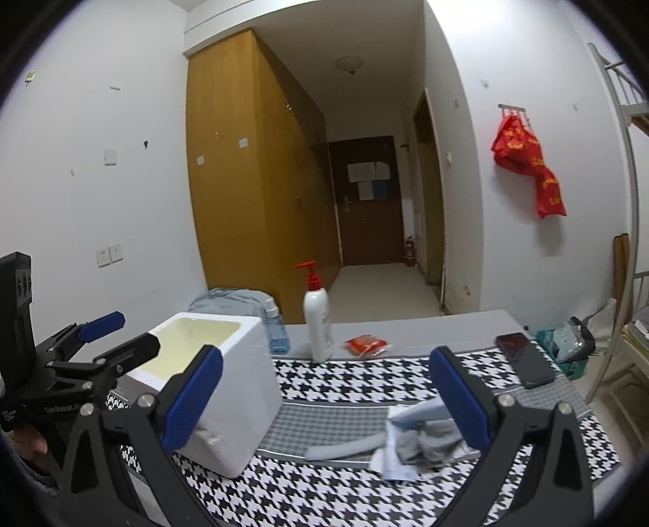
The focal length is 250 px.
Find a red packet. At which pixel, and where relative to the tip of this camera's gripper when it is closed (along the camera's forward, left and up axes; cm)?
(367,345), offset (34.9, -8.3, -10.1)

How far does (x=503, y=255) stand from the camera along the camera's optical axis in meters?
1.149

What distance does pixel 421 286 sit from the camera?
2828 mm

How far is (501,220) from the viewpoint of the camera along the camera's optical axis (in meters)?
1.099

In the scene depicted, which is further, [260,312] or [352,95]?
[352,95]

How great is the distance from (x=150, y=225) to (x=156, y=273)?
29.3 centimetres

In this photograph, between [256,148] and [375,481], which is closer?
[375,481]

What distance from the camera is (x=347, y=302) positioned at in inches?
105.60

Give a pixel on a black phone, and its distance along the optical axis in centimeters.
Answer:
(525, 358), 33.3 centimeters

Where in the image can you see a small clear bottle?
[276,328]

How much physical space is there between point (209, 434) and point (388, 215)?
3.888m

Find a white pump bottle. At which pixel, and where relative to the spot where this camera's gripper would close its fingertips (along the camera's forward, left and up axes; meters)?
(319, 320), offset (0.327, 0.012, -0.045)

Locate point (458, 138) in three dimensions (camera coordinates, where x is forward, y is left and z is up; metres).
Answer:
(1.255, -0.858, 0.887)

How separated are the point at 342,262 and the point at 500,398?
160.63 inches

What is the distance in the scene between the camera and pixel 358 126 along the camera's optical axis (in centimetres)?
341.8

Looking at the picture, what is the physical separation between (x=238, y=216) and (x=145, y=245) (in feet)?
2.089

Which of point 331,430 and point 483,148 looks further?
point 483,148

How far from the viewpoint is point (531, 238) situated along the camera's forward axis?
1.071m

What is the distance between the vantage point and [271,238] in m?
1.566

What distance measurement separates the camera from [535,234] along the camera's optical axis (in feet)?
3.468

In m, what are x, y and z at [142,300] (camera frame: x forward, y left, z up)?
(1.125, 1.036, -0.142)
